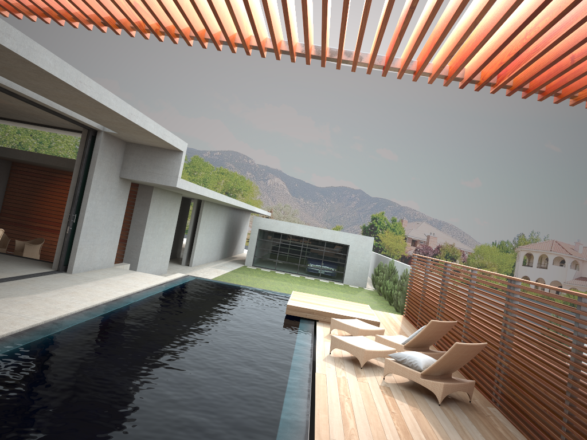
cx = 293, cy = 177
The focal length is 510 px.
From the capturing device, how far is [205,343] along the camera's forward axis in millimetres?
7405

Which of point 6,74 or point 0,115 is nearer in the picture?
point 6,74

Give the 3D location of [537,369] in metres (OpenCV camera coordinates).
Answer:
(2.78, 2.18, 5.75)

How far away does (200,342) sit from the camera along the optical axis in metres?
7.39

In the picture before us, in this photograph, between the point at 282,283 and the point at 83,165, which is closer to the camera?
the point at 83,165

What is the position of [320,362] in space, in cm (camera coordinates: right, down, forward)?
(40, 273, 748)

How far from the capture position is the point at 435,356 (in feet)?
27.2

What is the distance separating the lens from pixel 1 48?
5647mm

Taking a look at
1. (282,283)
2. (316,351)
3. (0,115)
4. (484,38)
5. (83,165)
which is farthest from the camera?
(282,283)

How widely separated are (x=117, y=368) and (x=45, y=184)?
12.1 meters

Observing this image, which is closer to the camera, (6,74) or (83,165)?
(6,74)

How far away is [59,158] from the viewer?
13.0 m

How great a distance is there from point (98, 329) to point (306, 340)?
3489mm

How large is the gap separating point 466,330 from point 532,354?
7.81ft

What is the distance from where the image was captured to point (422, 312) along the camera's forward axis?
11.9 metres

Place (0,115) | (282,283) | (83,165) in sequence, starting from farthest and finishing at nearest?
(282,283)
(0,115)
(83,165)

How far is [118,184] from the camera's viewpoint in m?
12.9

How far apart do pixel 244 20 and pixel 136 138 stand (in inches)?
364

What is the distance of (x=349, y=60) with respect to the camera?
359 centimetres

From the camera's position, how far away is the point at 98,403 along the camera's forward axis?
4631 millimetres

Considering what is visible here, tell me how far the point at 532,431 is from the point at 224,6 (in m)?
5.62

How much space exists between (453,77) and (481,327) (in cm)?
557

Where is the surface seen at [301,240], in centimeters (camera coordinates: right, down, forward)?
(46, 351, 2826)
